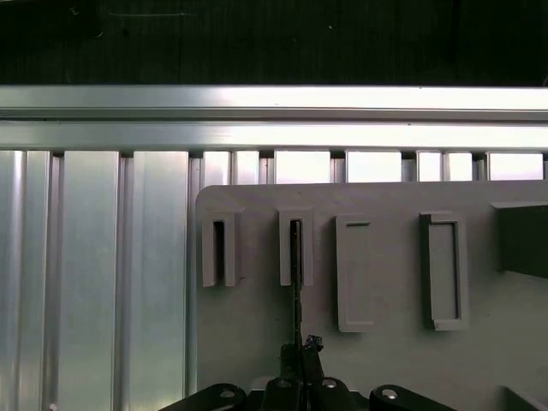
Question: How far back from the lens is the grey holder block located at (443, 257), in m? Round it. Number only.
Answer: 0.17

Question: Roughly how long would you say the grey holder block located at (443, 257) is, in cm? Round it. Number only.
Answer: 6

